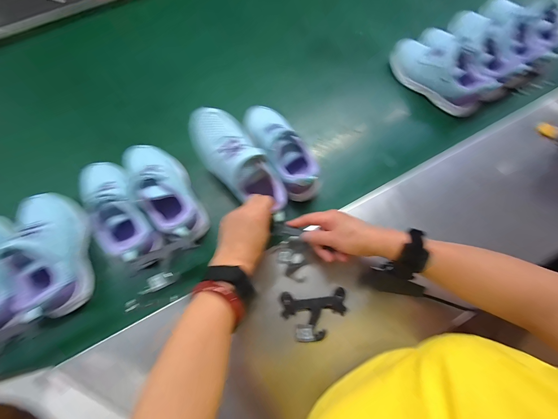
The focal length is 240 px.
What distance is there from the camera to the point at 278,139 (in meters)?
0.430

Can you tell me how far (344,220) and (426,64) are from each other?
0.426 metres

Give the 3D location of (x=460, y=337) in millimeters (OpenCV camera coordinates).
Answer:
(177, 125, 236)

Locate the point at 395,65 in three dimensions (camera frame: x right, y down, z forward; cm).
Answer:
(27.1, -33.6, 56.3)

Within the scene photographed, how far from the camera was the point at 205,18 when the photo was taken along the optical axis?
767 millimetres

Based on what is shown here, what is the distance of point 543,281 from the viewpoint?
26.9 centimetres

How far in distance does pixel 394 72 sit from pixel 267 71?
0.382 metres

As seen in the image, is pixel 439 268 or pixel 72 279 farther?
pixel 72 279

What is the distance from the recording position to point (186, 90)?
2.827 ft

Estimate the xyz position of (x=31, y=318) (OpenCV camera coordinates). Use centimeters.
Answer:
(-35.1, 15.4, 34.2)

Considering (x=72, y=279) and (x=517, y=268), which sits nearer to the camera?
(x=517, y=268)

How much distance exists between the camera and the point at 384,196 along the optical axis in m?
0.437

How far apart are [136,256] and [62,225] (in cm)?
18.9

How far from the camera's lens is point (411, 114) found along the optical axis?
0.568 meters

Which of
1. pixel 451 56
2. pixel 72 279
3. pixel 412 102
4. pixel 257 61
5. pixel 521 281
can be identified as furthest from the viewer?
pixel 257 61

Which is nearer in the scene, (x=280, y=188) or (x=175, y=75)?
(x=280, y=188)

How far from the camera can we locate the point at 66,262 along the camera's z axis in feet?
1.300

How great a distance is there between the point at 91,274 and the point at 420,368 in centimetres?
51.0

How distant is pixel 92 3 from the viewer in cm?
73.3

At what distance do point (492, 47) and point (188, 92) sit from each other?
85.9 centimetres

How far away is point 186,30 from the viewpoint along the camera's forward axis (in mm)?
784

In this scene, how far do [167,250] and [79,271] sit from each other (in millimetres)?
175

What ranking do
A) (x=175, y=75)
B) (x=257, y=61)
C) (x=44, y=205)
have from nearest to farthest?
(x=44, y=205), (x=257, y=61), (x=175, y=75)
